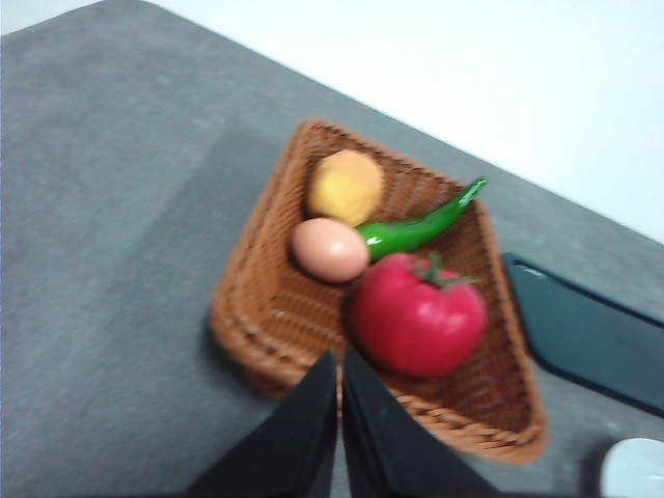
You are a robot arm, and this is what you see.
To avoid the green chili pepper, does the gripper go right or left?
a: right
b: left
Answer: b
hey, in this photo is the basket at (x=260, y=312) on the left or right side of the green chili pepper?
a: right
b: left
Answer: b
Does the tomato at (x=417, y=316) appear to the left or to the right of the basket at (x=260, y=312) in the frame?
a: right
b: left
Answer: a
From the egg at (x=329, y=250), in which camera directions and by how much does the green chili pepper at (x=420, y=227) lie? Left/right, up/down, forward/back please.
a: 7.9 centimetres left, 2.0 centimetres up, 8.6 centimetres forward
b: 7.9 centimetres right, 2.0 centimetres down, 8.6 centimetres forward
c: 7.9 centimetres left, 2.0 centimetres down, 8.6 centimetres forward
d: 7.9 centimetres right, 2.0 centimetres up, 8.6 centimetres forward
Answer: d
